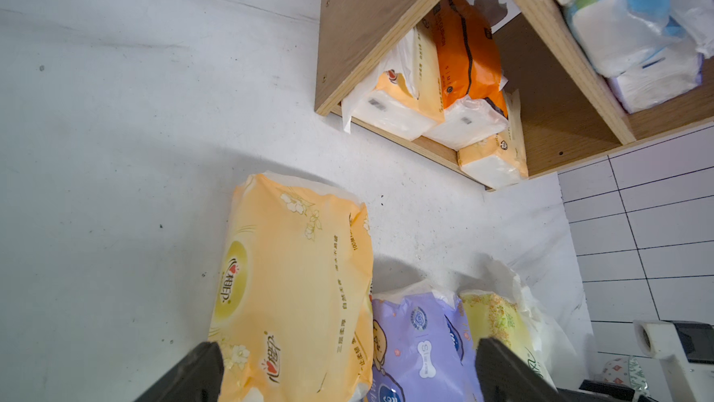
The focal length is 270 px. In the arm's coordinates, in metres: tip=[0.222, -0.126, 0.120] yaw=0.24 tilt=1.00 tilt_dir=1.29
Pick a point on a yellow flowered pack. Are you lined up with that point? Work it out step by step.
Yellow flowered pack: pixel (292, 331)
Going straight down, the gripper lands at: (270, 335)
Error right in the picture ≈ 0.012 m
Error up in the picture ≈ 0.001 m
Picture right, in the arm's axes = (cos(yaw), sin(yaw)) = (cos(0.24), sin(0.24)) = (0.971, 0.238)
Picture up, in the arm's axes = (-sin(yaw), cos(yaw)) = (-0.238, 0.971)
Move = error right × picture right + error up × picture up = 0.012 × (0.971, 0.238) + 0.001 × (-0.238, 0.971) = (0.011, 0.004) m
Target = tip + move = (0.222, -0.126) + (0.011, 0.004) = (0.233, -0.122) m
Distance to move = √(0.011² + 0.004²) = 0.012 m
Lined up (within 0.02 m)? 0.012 < 0.02, so yes
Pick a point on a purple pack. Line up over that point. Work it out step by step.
Purple pack: pixel (423, 400)
Going straight down, the gripper lands at: (270, 335)
Error right in the picture ≈ 0.112 m
Error up in the picture ≈ -0.043 m
Picture right, in the arm's axes = (cos(yaw), sin(yaw)) = (cos(0.24), sin(0.24)) = (0.971, 0.238)
Picture up, in the arm's axes = (-sin(yaw), cos(yaw)) = (-0.238, 0.971)
Move = error right × picture right + error up × picture up = 0.112 × (0.971, 0.238) + (-0.043) × (-0.238, 0.971) = (0.119, -0.015) m
Target = tip + move = (0.222, -0.126) + (0.119, -0.015) = (0.341, -0.141) m
Distance to move = √(0.119² + (-0.015)²) = 0.120 m
Lined up already (within 0.02 m)? 0.120 ≥ 0.02, so no
